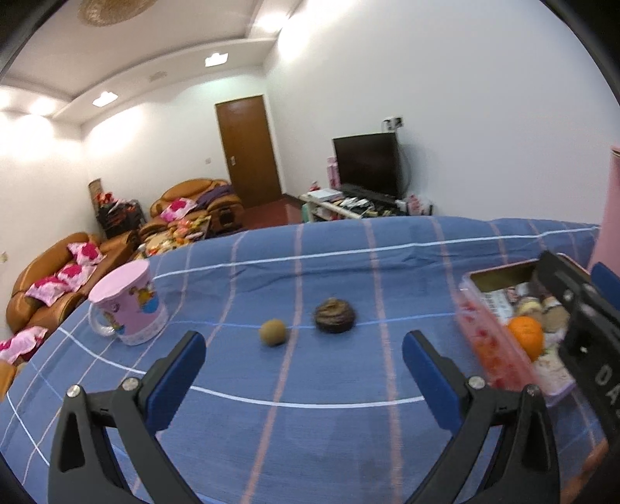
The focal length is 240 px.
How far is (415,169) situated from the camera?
1342 mm

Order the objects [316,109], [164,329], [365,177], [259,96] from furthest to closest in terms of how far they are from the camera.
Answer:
[259,96]
[316,109]
[365,177]
[164,329]

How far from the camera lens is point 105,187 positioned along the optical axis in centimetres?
295.7

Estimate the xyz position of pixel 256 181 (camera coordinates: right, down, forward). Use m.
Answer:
(-0.851, -1.521, 4.093)

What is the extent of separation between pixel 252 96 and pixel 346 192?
312.5 cm

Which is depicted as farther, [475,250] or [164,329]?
[164,329]

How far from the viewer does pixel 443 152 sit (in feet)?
3.549

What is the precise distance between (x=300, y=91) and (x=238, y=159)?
71.44 inches

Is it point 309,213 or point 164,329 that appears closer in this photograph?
point 164,329

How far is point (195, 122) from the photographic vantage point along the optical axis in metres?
3.265

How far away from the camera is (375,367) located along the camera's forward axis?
0.585ft

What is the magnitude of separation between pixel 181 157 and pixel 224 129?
905mm

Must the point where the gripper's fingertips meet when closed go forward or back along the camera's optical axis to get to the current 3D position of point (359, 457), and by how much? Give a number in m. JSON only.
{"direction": "back", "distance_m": 0.018}

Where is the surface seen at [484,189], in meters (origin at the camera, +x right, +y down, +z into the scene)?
(0.936, -0.391, 0.917)

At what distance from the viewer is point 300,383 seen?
0.178m

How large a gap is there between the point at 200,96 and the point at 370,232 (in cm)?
447.1

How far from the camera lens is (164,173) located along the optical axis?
3372 millimetres

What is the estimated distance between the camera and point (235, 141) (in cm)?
367.6

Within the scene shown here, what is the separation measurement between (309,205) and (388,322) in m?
2.232

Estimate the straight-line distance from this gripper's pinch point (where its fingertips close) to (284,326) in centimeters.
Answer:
9.6

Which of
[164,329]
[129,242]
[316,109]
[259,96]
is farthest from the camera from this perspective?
[259,96]

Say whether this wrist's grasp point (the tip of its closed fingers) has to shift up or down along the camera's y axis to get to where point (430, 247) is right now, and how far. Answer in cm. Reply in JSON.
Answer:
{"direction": "up", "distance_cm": 5.5}

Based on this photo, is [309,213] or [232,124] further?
[232,124]

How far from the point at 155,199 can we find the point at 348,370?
4.358m

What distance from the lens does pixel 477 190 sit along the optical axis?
96.0 centimetres

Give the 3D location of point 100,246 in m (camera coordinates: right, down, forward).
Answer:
(-2.895, -0.262, 2.463)

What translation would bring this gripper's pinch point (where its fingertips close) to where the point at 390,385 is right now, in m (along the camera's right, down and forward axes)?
(0.068, 0.059, 0.028)
